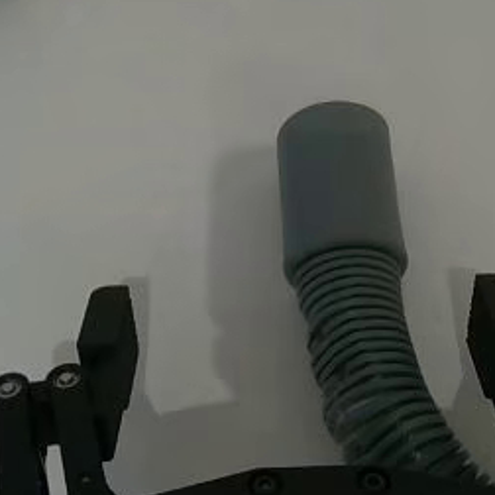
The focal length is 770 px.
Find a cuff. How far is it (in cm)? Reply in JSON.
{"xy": [340, 183], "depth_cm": 16.4}
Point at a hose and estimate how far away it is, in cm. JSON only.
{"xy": [364, 358], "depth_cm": 15.8}
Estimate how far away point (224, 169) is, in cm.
19.9
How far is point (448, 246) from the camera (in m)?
0.18
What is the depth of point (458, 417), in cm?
16.8
